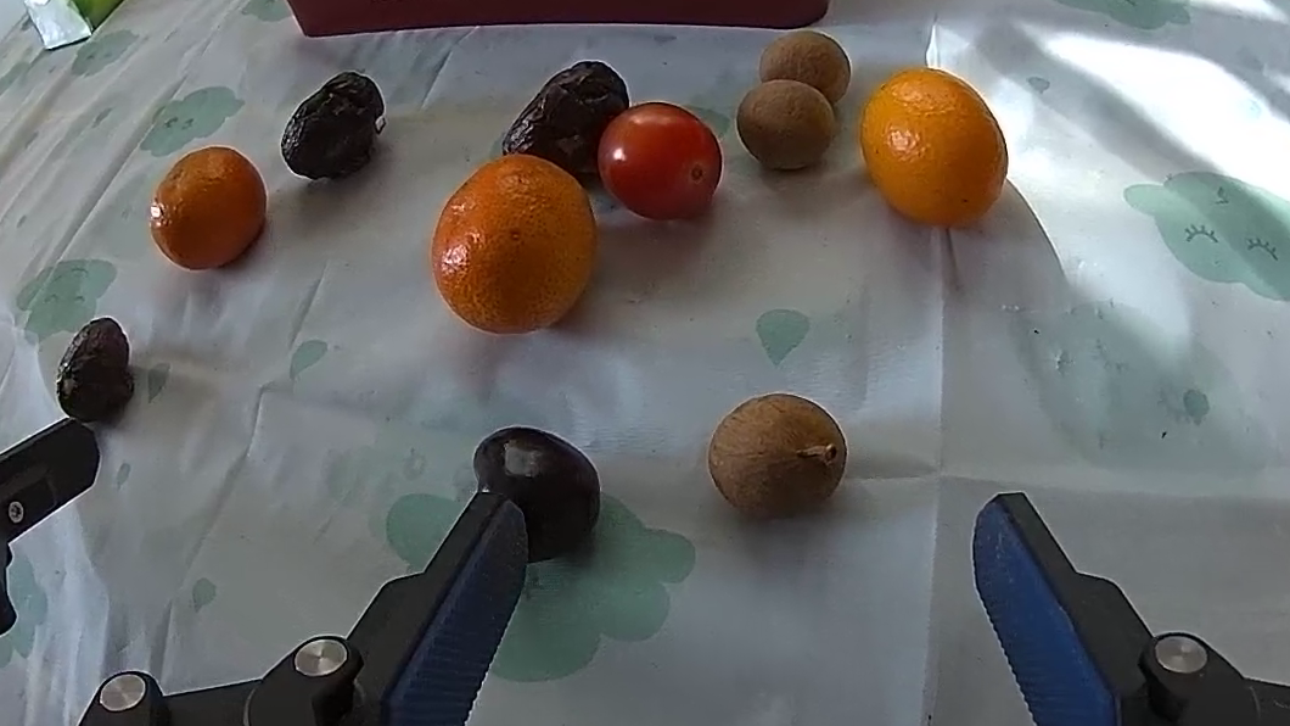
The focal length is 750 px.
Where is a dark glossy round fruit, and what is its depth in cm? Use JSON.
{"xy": [527, 467], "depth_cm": 13.6}
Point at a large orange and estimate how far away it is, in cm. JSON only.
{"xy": [514, 241], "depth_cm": 15.3}
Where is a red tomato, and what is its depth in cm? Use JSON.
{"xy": [656, 152], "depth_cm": 17.6}
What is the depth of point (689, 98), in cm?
22.2
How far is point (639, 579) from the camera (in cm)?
14.2
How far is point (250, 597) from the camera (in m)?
0.140
